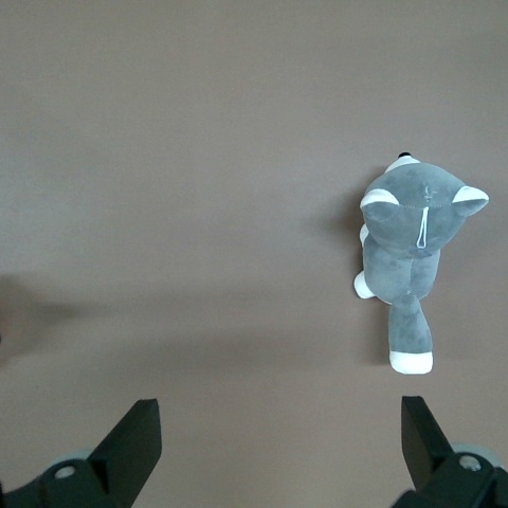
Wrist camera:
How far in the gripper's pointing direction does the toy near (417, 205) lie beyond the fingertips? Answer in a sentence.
Along the tool axis, the toy near (417, 205) sits beyond the tool tip by 28.6 centimeters.
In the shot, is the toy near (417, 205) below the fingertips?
No.
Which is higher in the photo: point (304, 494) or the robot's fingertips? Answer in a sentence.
In the photo, the robot's fingertips appear higher than point (304, 494).
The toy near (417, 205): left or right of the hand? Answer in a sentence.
Aligning the TCP with the toy near (417, 205) requires a shift to the right.
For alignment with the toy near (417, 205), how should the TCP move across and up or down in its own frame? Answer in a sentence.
In gripper coordinates, pointing the fingers straight at the toy near (417, 205) calls for a shift of 13.0 centimeters right and 8.1 centimeters up.
